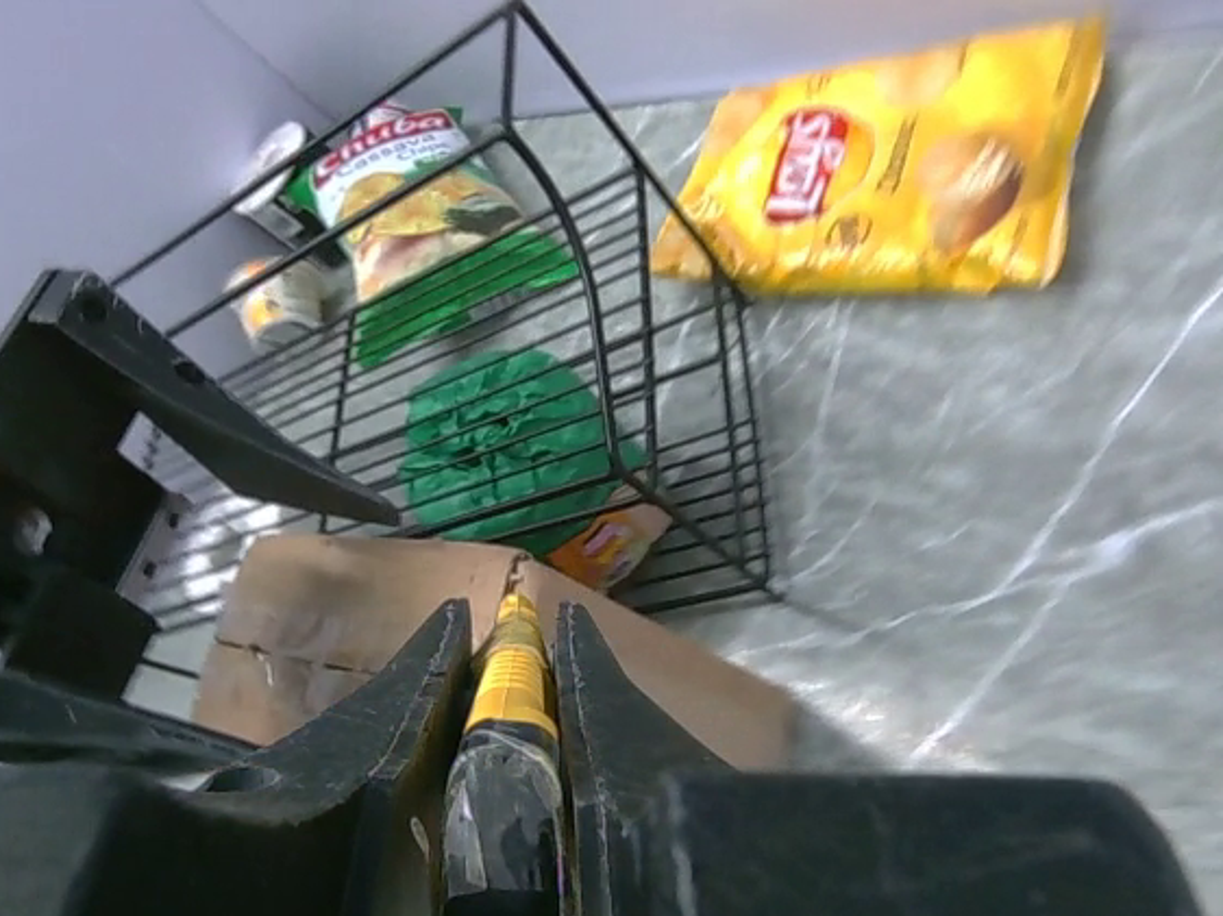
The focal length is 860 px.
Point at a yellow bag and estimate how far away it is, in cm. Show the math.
Pixel: (915, 172)
Edges: (705, 181), (1074, 151)
Apparent size = sqrt((1074 - 705)^2 + (181 - 151)^2) = 370 px
Physical size ≈ 21.1 cm
Distance from the camera = focal length * physical size / apparent size = 860 * 21.1 / 370 = 49.0 cm
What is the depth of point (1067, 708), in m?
0.361
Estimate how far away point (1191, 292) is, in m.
0.391
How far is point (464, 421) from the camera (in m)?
0.465
